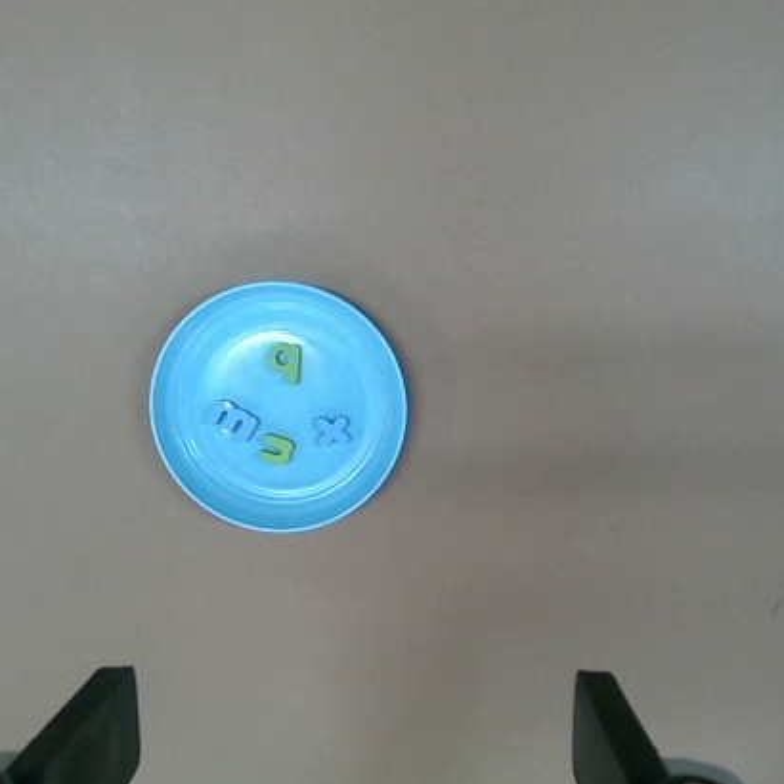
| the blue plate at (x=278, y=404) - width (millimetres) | 199 |
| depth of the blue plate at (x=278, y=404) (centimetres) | 59.5 |
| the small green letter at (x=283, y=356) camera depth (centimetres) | 58.8 |
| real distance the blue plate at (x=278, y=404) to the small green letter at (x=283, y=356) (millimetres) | 39 |
